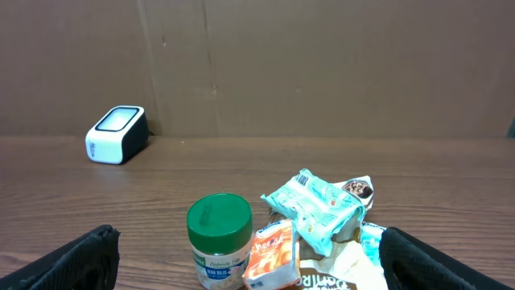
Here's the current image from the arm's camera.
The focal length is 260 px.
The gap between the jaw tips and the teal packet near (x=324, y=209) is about 8 inches.
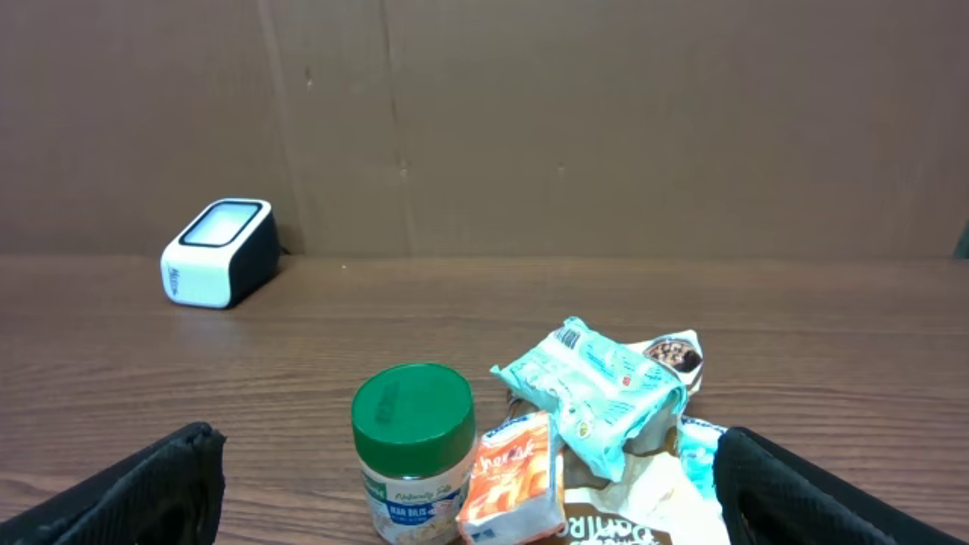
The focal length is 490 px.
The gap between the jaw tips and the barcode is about 10 inches.
